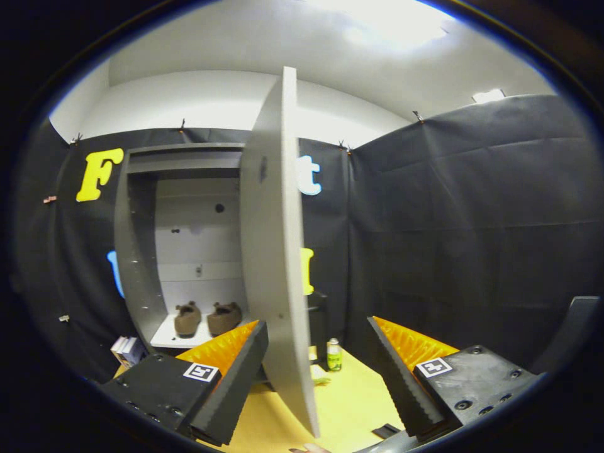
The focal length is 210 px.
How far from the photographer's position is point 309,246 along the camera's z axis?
1056 millimetres

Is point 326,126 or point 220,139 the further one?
point 326,126

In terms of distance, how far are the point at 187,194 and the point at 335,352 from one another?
81.5 cm

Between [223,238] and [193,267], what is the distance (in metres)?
0.164

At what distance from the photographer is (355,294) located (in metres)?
1.068

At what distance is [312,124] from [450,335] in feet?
4.934

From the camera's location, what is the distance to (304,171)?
1.092 meters

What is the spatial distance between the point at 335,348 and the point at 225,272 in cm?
48.7

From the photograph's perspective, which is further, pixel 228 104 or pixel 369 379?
pixel 228 104

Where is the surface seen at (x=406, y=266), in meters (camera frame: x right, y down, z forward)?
(0.463, 0.201, 0.815)

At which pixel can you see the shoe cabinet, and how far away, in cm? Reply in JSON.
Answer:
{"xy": [138, 251], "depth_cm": 45.1}

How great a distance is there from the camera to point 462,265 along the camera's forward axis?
22.36 inches

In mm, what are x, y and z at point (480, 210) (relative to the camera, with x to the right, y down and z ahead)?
(605, -73, 508)

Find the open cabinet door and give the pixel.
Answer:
[277,251]

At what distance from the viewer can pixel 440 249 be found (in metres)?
0.660

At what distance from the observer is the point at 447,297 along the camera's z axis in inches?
23.69

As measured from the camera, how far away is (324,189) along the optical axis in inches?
44.39

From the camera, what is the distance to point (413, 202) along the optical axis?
793 mm

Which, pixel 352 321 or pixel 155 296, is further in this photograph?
pixel 352 321
